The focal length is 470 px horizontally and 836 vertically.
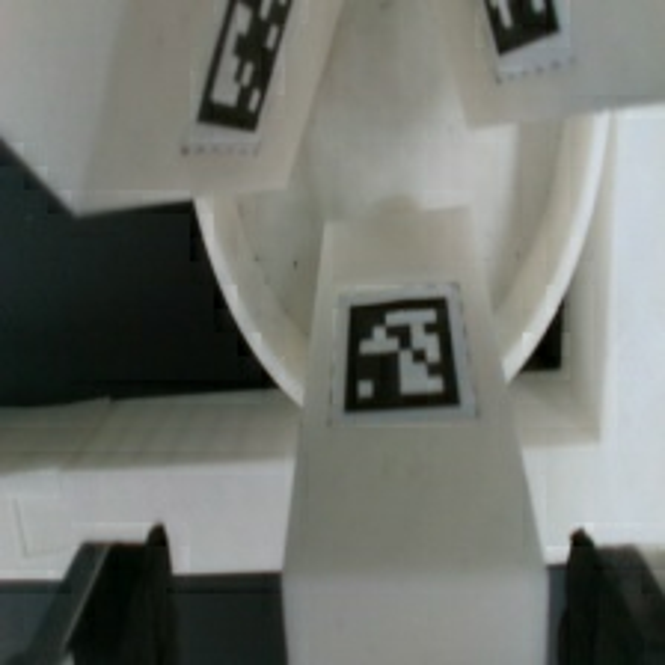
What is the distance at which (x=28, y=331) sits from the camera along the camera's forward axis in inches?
6.43

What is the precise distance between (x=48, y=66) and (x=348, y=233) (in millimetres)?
69

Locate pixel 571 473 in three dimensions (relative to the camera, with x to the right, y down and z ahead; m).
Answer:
(0.060, 0.021, 0.121)

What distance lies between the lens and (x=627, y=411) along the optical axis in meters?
0.117

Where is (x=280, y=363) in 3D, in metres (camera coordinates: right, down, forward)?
(-0.014, 0.005, 0.120)

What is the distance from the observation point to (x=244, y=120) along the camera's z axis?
85mm

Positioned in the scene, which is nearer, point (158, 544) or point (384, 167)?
point (158, 544)

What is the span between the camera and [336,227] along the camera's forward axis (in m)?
0.113

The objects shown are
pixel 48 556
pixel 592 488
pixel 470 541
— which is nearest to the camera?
pixel 470 541

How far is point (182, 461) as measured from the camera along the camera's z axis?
13.5 centimetres

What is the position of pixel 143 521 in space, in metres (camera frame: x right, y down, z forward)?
(-0.056, 0.032, 0.137)

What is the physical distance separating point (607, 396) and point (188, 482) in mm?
112

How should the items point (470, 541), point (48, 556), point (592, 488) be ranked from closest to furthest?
1. point (470, 541)
2. point (592, 488)
3. point (48, 556)

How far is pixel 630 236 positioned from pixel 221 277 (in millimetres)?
98

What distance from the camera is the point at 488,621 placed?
0.062 meters

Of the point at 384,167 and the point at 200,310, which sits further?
the point at 200,310

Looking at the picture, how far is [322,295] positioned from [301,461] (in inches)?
1.13

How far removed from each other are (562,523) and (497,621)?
7.4cm

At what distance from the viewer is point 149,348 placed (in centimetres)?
15.9

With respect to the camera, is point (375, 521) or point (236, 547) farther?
point (236, 547)

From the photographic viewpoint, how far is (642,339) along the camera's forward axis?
0.113 meters

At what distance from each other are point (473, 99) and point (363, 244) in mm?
29

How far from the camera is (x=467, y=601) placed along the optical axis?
6.1cm
